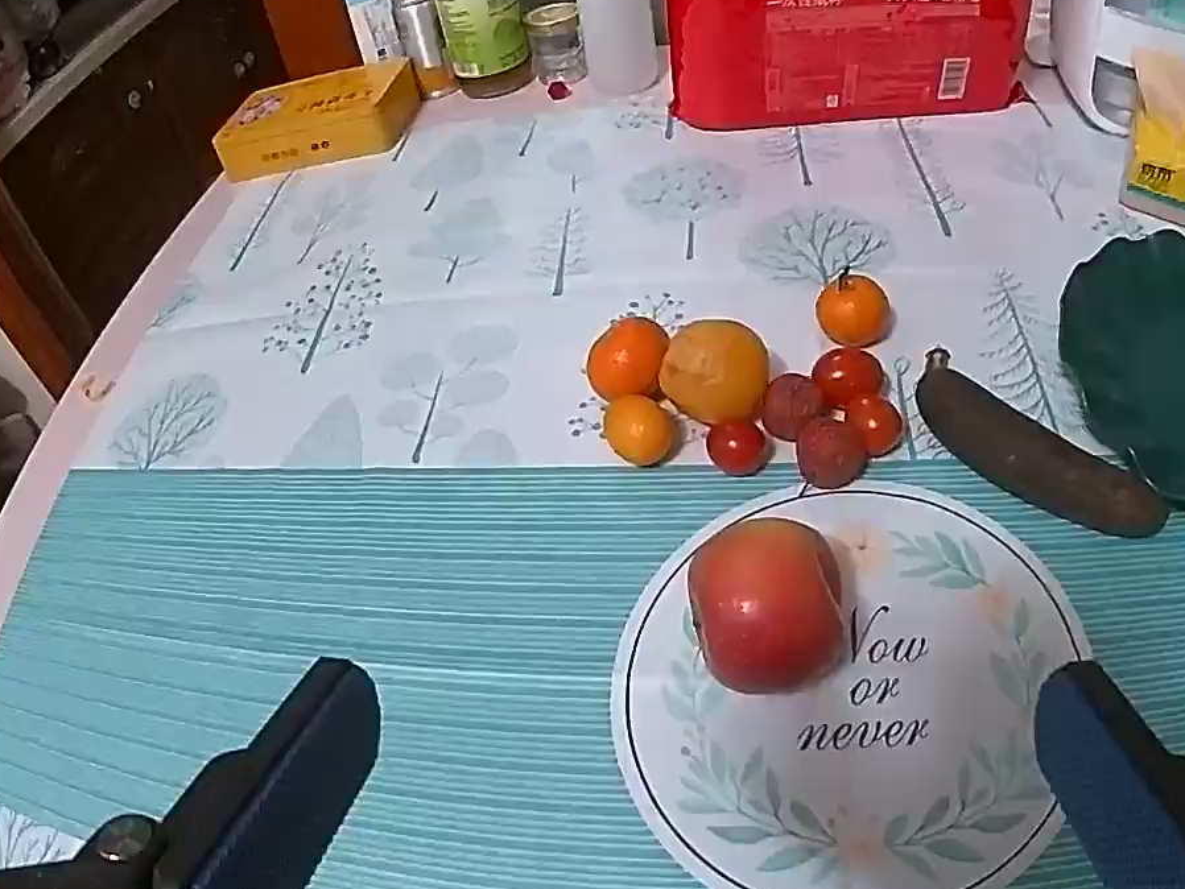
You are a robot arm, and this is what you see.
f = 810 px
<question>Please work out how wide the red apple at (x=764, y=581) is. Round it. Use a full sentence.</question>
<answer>The width across the red apple at (x=764, y=581) works out to 0.05 metres.</answer>
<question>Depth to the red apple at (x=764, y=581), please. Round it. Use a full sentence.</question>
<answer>Looking through the camera, the red apple at (x=764, y=581) is about 0.29 metres away.</answer>
